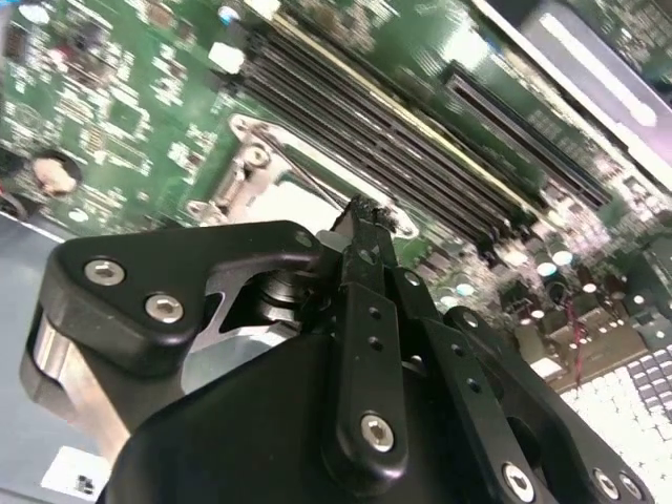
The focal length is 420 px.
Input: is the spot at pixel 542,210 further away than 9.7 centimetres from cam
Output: yes
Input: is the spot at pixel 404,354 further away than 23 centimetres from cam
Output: no
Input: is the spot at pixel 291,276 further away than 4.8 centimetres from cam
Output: yes
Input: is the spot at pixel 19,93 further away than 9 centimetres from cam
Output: yes
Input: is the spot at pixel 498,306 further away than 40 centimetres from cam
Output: no
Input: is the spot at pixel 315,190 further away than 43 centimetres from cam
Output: no
